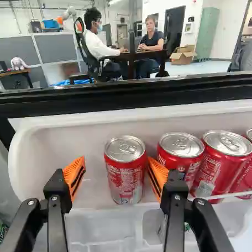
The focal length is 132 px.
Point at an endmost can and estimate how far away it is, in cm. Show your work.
Location: (125, 173)
Edges: (107, 173), (146, 167)
Size in pixels = sqrt((146 - 107)**2 + (173 - 167)**2) = 39 px
Actual size ~ 5.3 cm
Depth = focal length * actual size / size in pixels = 132 * 5.3 / 39 = 17.9 cm
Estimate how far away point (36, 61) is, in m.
2.789
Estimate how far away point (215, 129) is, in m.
0.191
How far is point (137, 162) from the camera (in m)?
0.161
